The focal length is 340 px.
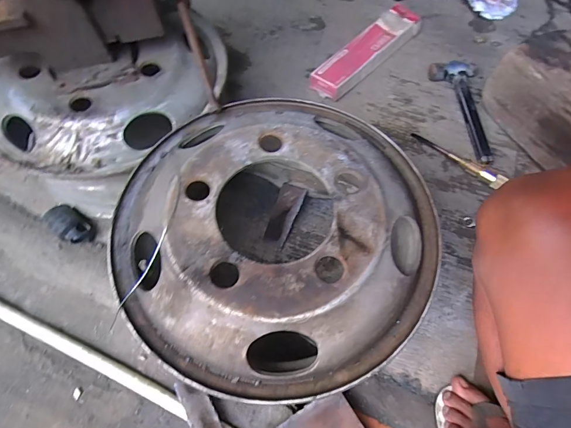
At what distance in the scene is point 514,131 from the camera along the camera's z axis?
2.353 ft

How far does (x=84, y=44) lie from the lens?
0.525 metres

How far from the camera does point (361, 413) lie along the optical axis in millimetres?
506

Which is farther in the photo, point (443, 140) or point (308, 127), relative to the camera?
point (443, 140)

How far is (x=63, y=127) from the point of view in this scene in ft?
1.706

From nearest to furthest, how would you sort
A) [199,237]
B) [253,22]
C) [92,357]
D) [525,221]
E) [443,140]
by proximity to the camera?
[525,221]
[199,237]
[92,357]
[443,140]
[253,22]

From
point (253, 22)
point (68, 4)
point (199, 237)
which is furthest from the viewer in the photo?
point (253, 22)

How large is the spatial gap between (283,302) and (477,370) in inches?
14.73

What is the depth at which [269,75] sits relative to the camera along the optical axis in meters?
0.825

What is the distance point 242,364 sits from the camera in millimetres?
372

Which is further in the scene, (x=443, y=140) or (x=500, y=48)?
(x=500, y=48)

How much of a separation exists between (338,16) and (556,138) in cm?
62.7

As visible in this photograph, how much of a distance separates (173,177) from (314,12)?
753 mm

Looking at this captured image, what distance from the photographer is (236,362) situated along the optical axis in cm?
37.2

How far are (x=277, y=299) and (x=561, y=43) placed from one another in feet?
2.413

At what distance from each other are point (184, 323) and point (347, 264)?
19.8cm

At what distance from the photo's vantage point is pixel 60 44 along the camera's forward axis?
1.665 feet

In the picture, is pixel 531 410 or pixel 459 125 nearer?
pixel 531 410

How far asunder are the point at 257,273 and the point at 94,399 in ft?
1.214

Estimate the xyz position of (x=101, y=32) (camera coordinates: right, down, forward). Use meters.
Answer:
(-0.281, -0.278, 0.518)

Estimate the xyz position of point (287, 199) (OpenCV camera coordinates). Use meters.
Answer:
(0.003, -0.028, 0.636)

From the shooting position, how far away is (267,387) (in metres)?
0.375

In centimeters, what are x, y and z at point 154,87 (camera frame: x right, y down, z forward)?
(-21.6, -20.9, 55.7)
